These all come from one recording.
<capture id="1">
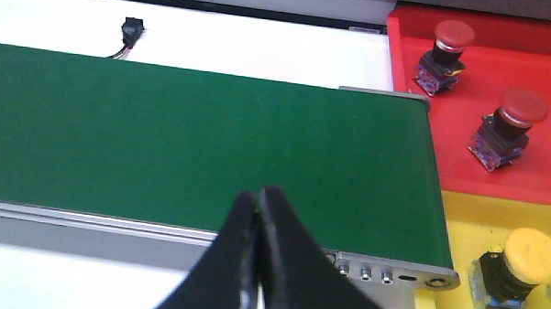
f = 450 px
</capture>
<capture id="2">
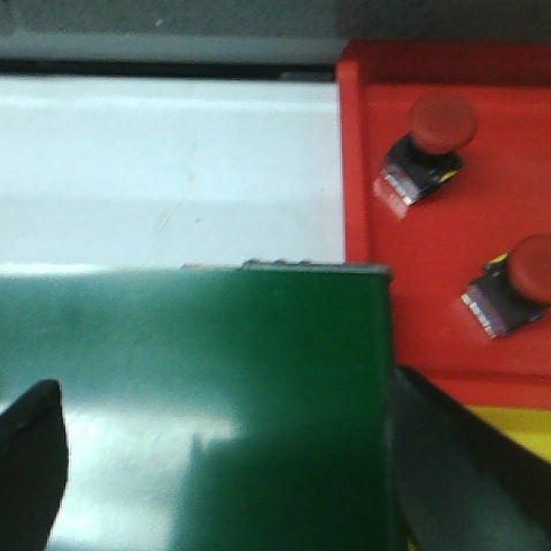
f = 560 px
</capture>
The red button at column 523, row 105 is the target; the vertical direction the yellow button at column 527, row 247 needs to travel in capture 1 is up.
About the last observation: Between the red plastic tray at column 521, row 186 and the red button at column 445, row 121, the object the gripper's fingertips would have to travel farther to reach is the red plastic tray.
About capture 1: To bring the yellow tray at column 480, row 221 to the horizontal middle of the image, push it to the left.
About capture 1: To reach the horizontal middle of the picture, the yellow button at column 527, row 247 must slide left.
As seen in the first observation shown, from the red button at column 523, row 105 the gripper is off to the left.
